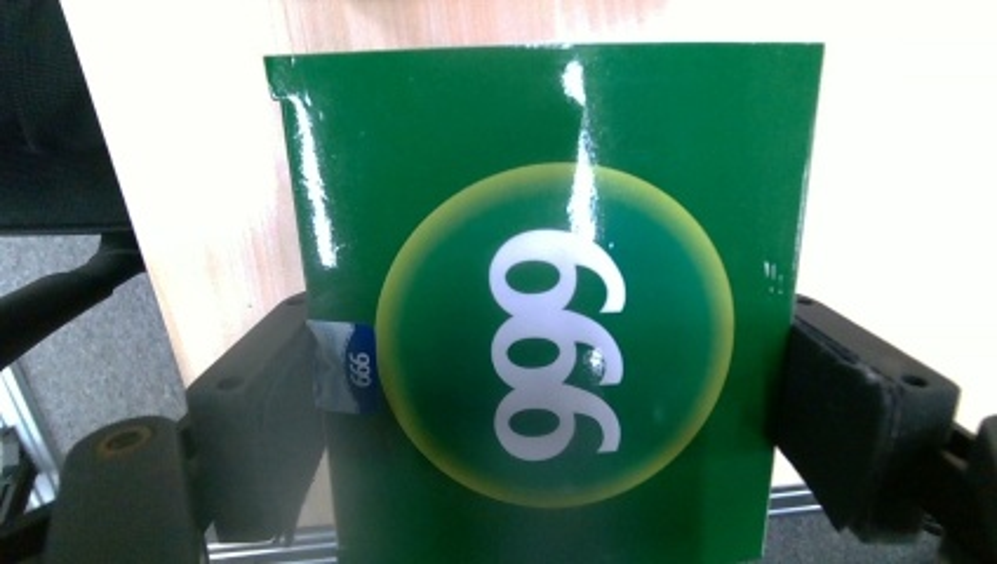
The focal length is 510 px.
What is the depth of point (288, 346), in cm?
7.4
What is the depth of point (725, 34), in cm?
18.8
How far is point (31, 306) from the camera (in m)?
0.33
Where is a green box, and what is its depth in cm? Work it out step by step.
Pixel: (549, 191)
Edge pixels: (311, 304), (791, 304)
Span in the image = 791 - 311 = 480 px
Real span ≈ 7.2 cm
Distance from the camera = focal length × real span / span in the image = 510 × 7.2 / 480 = 7.7 cm
